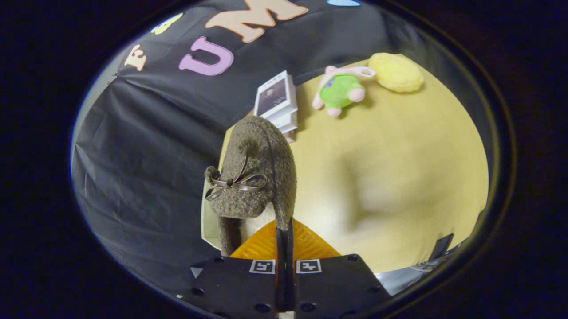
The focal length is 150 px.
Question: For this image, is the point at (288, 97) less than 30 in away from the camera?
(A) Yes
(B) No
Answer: (A) Yes

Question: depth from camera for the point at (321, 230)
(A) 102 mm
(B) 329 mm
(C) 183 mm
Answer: (B) 329 mm

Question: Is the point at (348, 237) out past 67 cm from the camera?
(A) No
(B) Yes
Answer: (A) No

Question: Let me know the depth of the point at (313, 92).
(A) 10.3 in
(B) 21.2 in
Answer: (B) 21.2 in

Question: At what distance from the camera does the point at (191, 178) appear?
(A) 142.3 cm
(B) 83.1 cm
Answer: (B) 83.1 cm

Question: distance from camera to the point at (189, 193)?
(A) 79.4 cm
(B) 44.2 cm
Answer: (A) 79.4 cm

